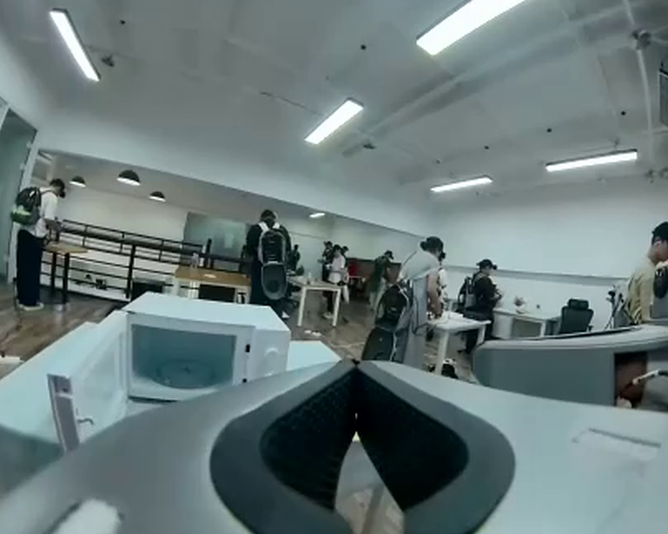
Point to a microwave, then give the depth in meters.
(197, 352), 0.76 m
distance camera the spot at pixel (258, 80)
3.00 m
